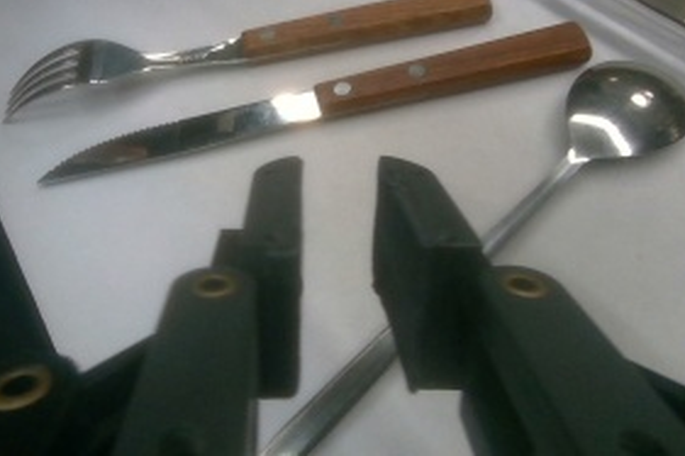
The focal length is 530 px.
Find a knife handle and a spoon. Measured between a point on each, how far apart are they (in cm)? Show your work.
Knife handle: at (549, 49), depth ≈ 18.5 cm
Spoon: at (632, 108), depth ≈ 17.6 cm
Difference across the image ≈ 3.2 cm
Depth difference = 18.5 - 17.6 = 0.9 cm
Straight-line distance = √(difference across the image² + depth difference²) = √(3.2² + 0.9²) = 3.3 cm
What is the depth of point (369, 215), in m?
0.171
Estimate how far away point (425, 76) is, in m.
0.186
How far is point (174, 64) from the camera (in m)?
0.215
